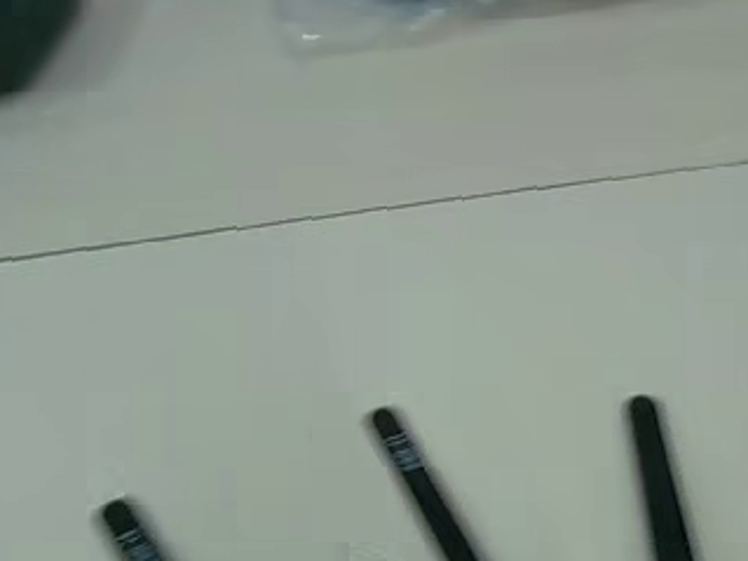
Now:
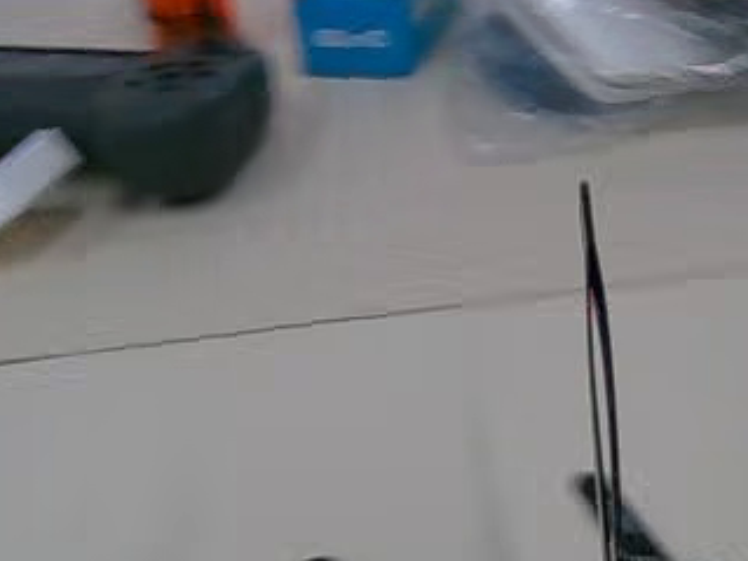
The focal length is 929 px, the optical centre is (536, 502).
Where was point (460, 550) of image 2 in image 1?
[254, 490]
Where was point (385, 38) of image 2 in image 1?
out of view
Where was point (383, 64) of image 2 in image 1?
out of view
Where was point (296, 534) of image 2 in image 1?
[97, 476]
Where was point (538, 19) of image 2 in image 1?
out of view
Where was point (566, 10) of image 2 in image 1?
out of view
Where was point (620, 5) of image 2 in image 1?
out of view
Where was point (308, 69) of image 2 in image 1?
out of view
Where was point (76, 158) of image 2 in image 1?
out of view
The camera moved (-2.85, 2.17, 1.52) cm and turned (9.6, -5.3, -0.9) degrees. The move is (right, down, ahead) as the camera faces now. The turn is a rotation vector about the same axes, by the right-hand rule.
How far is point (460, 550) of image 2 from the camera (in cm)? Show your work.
In image 1: (254, 490)
Lens distortion: small
Without the rotation = (254, 490) rotated by (-9.6, 5.3, 0.9) degrees = (342, 642)
Parallax in x = 342 - 460 = -118 px
Pixels from centre = 342 - 536 = -194 px
Depth = (focal length × move right - pixels from centre × move ahead) / parallax = (929 × (-2.85) - (-194) × 1.52) / (-118) = (-2647.65 - (-294.88)) / (-118) = -2352.77 / (-118) = 19.9 cm
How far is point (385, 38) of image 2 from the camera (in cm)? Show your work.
In image 1: out of view, so can't triangulate
Depth by eye ≈ 41.3 cm
